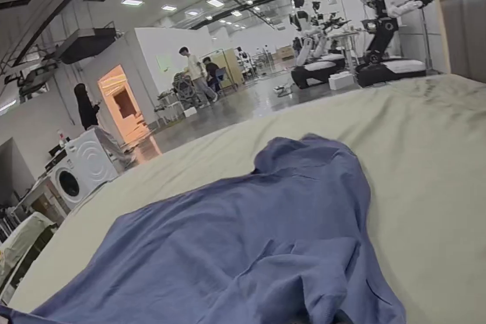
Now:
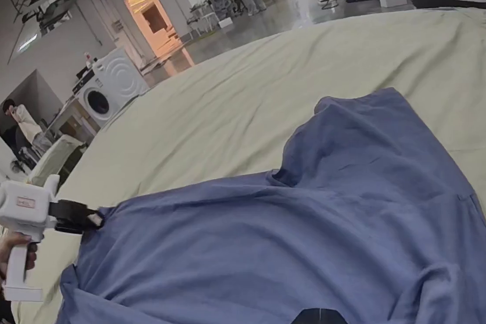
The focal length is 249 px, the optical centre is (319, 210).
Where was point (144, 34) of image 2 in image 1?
[115, 118]
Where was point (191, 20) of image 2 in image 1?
[158, 108]
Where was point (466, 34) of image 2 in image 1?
[393, 107]
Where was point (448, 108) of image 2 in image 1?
[371, 176]
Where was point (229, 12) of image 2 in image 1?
[193, 101]
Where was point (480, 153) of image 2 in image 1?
[398, 208]
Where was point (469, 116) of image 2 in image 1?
[390, 178]
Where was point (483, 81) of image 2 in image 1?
[405, 145]
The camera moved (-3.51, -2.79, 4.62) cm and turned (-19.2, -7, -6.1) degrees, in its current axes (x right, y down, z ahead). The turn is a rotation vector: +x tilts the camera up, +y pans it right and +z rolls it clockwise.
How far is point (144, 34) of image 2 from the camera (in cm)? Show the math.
In image 1: (115, 118)
Lens distortion: too large to triangulate
Estimated depth ≈ 482.6 cm
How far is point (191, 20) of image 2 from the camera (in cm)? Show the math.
In image 1: (158, 108)
Lens distortion: too large to triangulate
Estimated depth ≈ 471.7 cm
